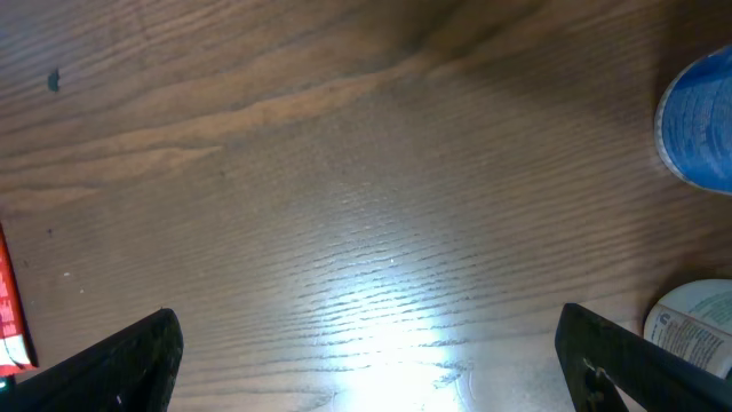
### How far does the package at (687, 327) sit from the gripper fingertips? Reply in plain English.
The gap is 17.5 centimeters.

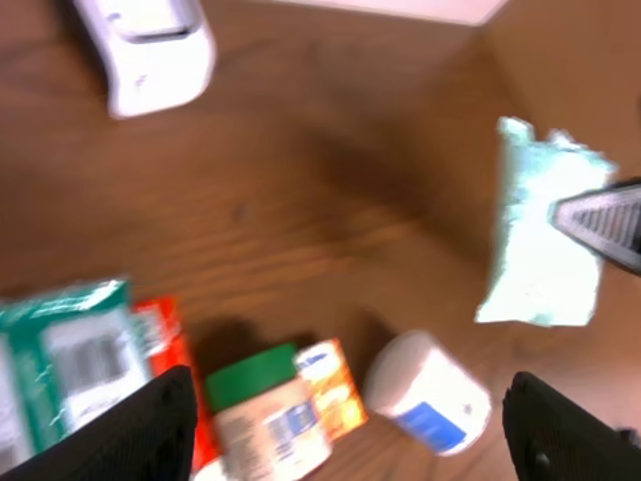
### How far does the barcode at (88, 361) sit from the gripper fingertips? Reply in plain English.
The gap is 24.6 centimeters.

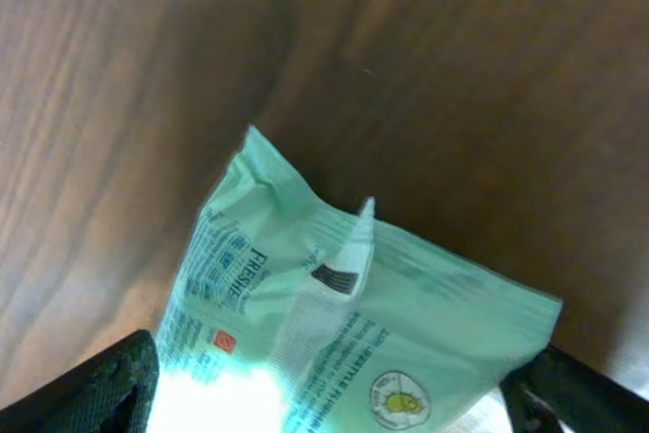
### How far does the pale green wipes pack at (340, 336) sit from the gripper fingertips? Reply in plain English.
The gap is 1.1 centimeters.

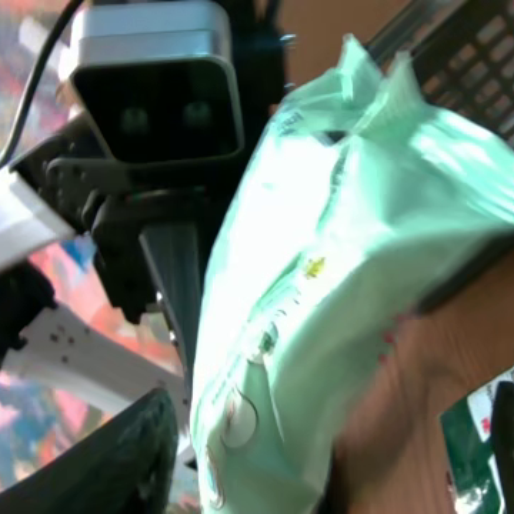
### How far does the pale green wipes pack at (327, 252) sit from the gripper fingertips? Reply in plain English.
The gap is 3.7 centimeters.

